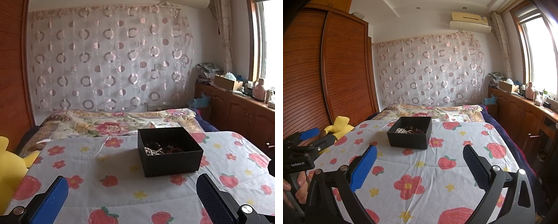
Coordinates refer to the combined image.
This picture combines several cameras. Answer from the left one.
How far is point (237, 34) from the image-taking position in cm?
175.5

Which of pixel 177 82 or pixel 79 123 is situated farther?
pixel 177 82

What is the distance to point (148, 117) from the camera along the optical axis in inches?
57.17

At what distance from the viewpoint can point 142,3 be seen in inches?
73.14

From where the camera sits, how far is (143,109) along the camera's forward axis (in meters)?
2.321

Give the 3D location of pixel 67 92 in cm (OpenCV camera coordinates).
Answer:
(-95.3, -27.9, 203.2)

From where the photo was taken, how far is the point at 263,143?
44.40 inches

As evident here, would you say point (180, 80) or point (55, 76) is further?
point (180, 80)

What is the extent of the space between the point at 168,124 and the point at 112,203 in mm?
1088

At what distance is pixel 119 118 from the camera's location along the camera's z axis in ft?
4.676

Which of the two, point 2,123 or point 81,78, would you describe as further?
point 81,78

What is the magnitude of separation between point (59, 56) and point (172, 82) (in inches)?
63.36

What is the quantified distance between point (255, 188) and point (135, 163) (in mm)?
298

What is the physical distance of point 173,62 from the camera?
2.168m

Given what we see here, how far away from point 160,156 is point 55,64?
2.085m

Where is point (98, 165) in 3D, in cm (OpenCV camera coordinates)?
(-9.0, 12.4, 34.8)

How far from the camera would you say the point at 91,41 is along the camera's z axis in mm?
1898
